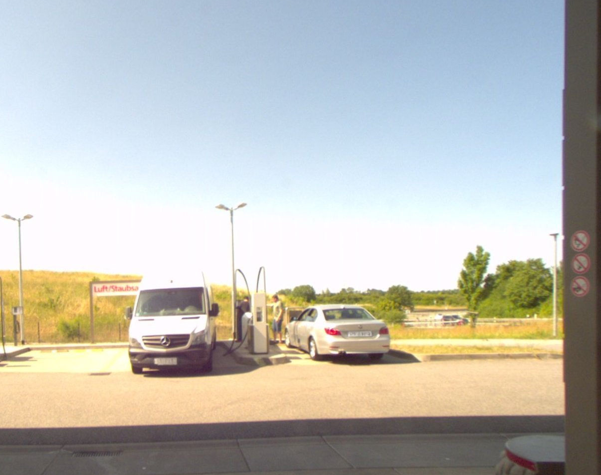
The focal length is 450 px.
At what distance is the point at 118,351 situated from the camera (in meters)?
14.9

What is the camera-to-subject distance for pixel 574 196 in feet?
8.88

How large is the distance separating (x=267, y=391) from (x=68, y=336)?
2920 centimetres

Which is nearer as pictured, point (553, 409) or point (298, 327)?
point (553, 409)

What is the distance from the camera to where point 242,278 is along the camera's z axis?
539 inches

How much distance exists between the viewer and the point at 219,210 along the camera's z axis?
17486 mm

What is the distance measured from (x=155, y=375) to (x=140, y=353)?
1.43 metres

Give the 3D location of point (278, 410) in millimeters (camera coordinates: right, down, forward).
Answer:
(-341, 2701, 7063)

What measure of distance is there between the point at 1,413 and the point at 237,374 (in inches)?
223

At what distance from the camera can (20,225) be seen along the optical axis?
15.5 meters

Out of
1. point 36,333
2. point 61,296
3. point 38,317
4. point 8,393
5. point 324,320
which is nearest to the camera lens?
point 8,393

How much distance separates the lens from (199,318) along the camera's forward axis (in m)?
10.4

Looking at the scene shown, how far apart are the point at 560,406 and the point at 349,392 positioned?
303cm

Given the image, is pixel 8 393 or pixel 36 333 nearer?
pixel 8 393

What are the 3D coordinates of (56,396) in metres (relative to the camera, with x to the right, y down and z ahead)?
(-4.68, 3.03, 7.67)

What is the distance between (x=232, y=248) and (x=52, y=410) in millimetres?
11292

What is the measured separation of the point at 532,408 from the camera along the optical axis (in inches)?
315

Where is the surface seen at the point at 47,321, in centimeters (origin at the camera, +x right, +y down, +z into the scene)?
(-2066, 649, 3327)

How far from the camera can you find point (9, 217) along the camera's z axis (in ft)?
49.8

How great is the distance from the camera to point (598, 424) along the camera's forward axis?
2447 millimetres

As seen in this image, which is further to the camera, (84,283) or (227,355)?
(84,283)

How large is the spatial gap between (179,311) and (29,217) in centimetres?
819

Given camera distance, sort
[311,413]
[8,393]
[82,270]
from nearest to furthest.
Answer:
[311,413], [8,393], [82,270]
